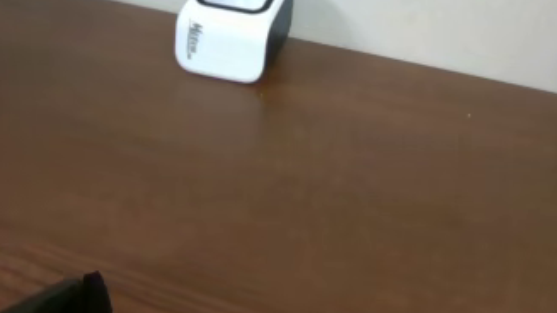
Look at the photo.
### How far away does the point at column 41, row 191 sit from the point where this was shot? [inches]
16 in.

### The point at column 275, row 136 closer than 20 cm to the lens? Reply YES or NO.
NO.

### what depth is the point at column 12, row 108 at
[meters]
0.49 m.

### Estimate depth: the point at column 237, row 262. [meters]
0.35 m.

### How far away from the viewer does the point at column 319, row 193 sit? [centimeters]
41 cm.

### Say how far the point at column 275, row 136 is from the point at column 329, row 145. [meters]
0.05 m.

